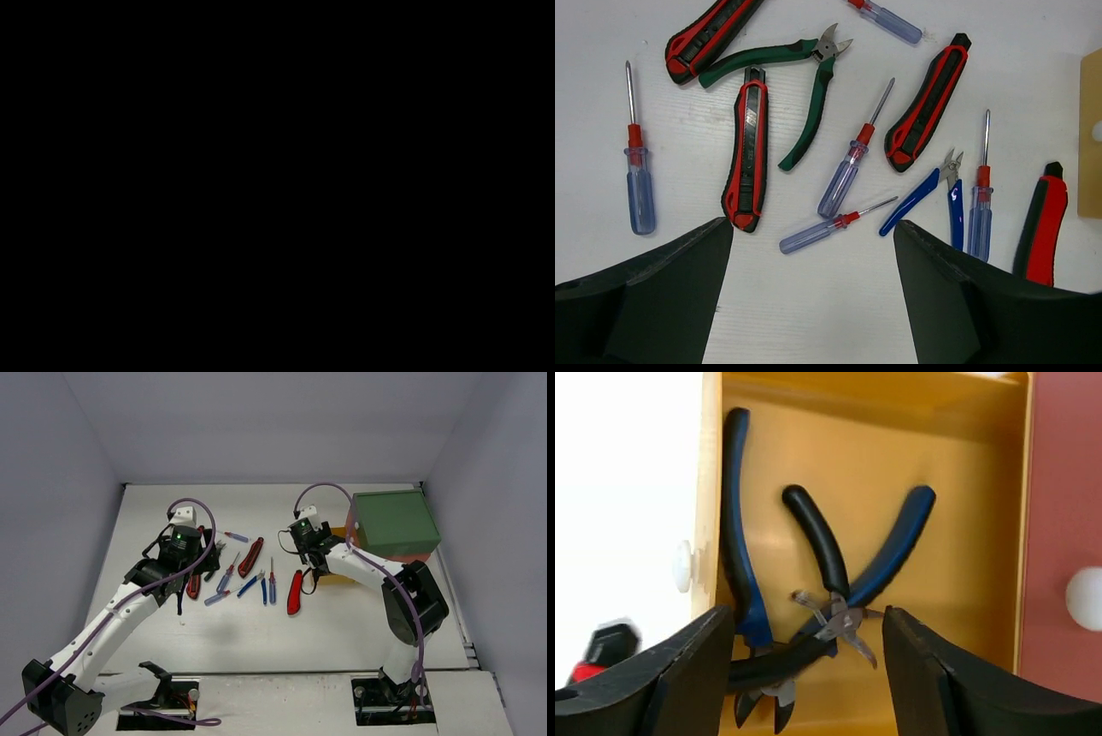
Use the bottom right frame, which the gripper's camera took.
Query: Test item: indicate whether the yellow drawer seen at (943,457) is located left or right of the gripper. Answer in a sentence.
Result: Relative to the gripper, the yellow drawer seen at (943,457) is on the right.
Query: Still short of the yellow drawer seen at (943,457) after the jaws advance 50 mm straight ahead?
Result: yes
